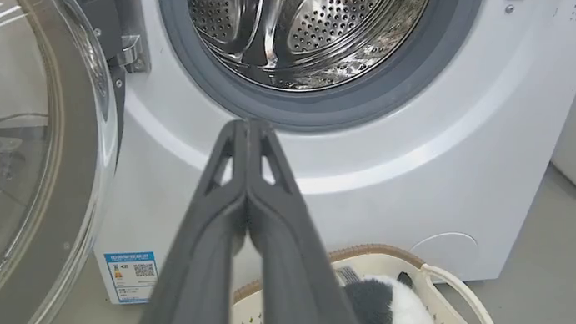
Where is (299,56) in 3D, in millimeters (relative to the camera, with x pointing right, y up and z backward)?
(21, 207, -788)

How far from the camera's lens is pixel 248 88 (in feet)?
1.53

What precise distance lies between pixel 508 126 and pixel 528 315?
0.34 m

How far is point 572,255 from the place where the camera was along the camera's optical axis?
765mm

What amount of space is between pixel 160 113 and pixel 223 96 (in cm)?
7.7

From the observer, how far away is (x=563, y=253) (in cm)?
76.7

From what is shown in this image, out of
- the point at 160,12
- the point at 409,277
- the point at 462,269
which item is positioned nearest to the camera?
the point at 160,12

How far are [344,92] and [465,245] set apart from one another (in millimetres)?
304

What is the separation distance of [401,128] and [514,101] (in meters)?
0.13

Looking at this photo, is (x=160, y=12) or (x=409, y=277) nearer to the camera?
(x=160, y=12)

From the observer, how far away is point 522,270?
73.9 centimetres

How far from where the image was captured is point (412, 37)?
475mm

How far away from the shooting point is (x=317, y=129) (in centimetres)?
49.4

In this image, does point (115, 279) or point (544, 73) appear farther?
point (115, 279)

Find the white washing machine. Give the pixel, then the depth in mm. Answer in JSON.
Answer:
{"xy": [475, 168], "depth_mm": 535}

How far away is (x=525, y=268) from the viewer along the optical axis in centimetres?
73.9

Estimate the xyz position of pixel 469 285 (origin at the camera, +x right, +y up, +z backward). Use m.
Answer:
(0.292, -0.198, -0.710)

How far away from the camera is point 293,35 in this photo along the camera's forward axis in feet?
2.56
